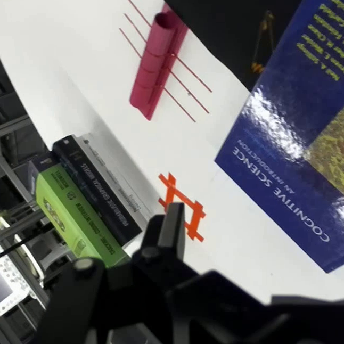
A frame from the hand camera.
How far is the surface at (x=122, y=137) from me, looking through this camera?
The distance from the camera to the surface at (x=122, y=137) is 677 millimetres.

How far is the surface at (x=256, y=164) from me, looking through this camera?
The distance from the camera to the surface at (x=256, y=164) is 385 millimetres.

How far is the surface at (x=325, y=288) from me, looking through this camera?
The distance from the camera to the surface at (x=325, y=288) is 456 millimetres.

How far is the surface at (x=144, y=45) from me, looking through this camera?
The distance from the camera to the surface at (x=144, y=45) is 496 millimetres.

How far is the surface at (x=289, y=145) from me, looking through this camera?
The distance from the camera to the surface at (x=289, y=145) is 338 millimetres.

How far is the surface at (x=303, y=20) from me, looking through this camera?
The distance from the camera to the surface at (x=303, y=20) is 266 millimetres.

